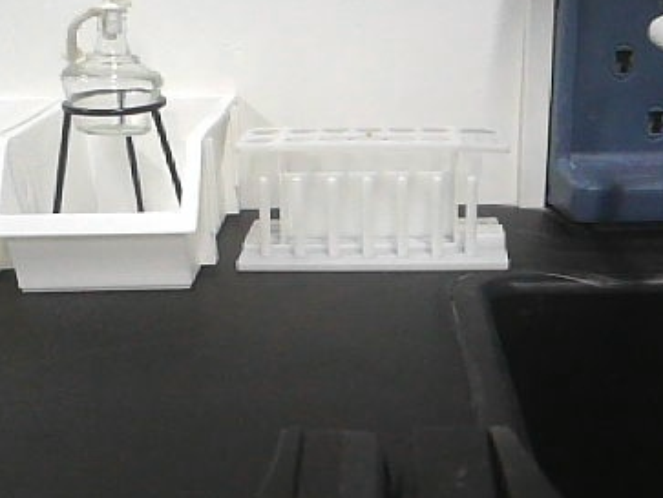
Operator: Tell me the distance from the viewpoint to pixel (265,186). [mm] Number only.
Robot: 743
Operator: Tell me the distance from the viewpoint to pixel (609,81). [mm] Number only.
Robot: 810
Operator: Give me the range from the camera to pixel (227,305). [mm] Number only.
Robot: 674
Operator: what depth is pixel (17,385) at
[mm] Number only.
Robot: 574
